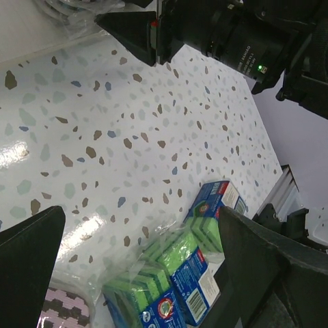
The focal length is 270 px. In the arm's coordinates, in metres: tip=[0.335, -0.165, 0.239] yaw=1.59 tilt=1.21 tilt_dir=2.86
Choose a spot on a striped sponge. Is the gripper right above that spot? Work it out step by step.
Striped sponge: pixel (72, 311)
Going straight down, the gripper lands at: (27, 224)
Gap right in the picture ≈ 0.041 m
Gap up in the picture ≈ -0.091 m
Picture right, in the arm's axes = (cos(yaw), sin(yaw)) = (cos(1.59), sin(1.59)) = (-0.019, 1.000)
Picture up, in the arm's axes = (-sin(yaw), cos(yaw)) = (-1.000, -0.019)
Move = gap right × picture right + gap up × picture up = 0.041 × (-0.019, 1.000) + (-0.091) × (-1.000, -0.019) = (0.090, 0.043) m
Target = tip + move = (0.335, -0.165) + (0.090, 0.043) = (0.425, -0.122) m
Length of the move = √(0.090² + 0.043²) = 0.100 m
Lined up (within 0.02 m)? 0.100 ≥ 0.02, so no
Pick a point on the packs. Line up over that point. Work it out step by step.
Packs: pixel (194, 270)
Going straight down, the gripper lands at: (27, 224)
Gap right in the picture ≈ 0.228 m
Gap up in the picture ≈ -0.062 m
Picture right, in the arm's axes = (cos(yaw), sin(yaw)) = (cos(1.59), sin(1.59)) = (-0.019, 1.000)
Picture up, in the arm's axes = (-sin(yaw), cos(yaw)) = (-1.000, -0.019)
Move = gap right × picture right + gap up × picture up = 0.228 × (-0.019, 1.000) + (-0.062) × (-1.000, -0.019) = (0.058, 0.229) m
Target = tip + move = (0.335, -0.165) + (0.058, 0.229) = (0.393, 0.064) m
Length of the move = √(0.058² + 0.229²) = 0.236 m
Lined up already (within 0.02 m)? 0.236 ≥ 0.02, so no
